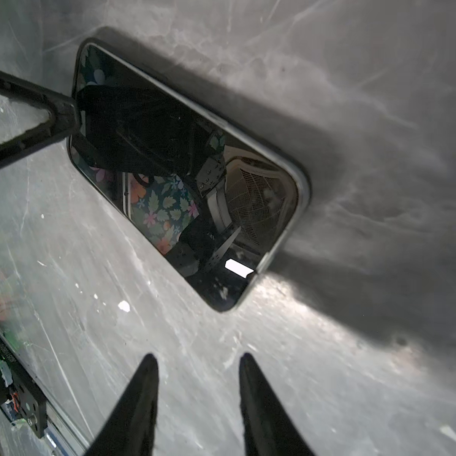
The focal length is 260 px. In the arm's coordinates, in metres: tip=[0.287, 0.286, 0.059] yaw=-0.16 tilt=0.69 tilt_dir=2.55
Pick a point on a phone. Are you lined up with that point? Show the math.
Phone: pixel (212, 195)
Spot straight below the gripper: (246, 310)
Offset right in the image ≈ -0.011 m
Offset up in the image ≈ 0.056 m
Image right, in the arm's axes = (cos(yaw), sin(yaw)) = (cos(-0.16), sin(-0.16)) = (0.987, -0.159)
Image up, in the arm's axes = (-sin(yaw), cos(yaw)) = (0.159, 0.987)
Move = offset right * image right + offset up * image up = -0.011 * (0.987, -0.159) + 0.056 * (0.159, 0.987) = (-0.002, 0.057) m
Goal = tip + move = (0.287, 0.286) + (-0.002, 0.057) = (0.285, 0.343) m
Length of the move = sqrt((-0.002)^2 + 0.057^2) = 0.057 m
Lined up (within 0.02 m)? 0.057 >= 0.02, so no
